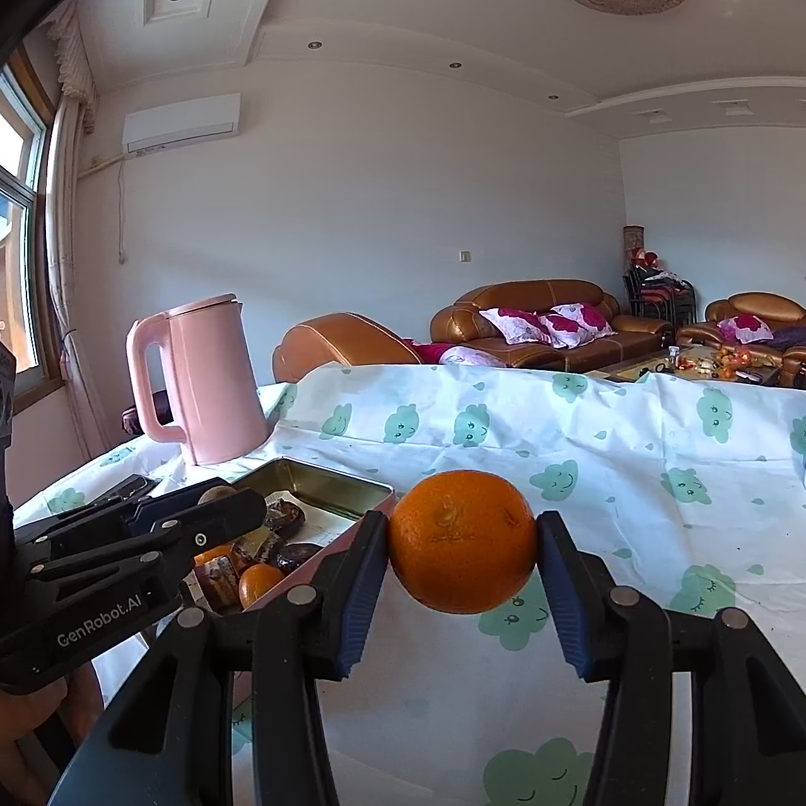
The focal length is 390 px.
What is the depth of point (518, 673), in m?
0.169
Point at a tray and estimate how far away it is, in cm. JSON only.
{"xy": [323, 485], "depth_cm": 32.6}
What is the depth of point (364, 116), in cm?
213.0
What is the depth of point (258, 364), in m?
2.230
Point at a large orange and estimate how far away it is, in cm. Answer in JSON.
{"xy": [463, 549], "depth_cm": 10.0}
